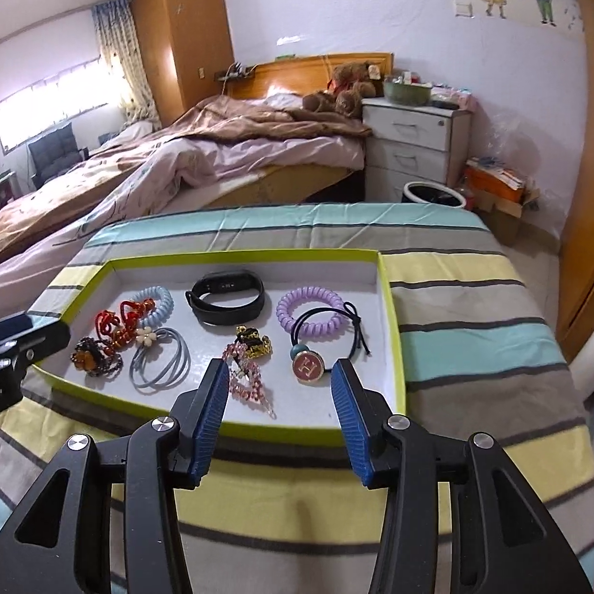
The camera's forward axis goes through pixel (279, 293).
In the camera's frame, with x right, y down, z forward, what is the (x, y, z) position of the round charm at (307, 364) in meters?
(0.019, 0.045, 0.183)
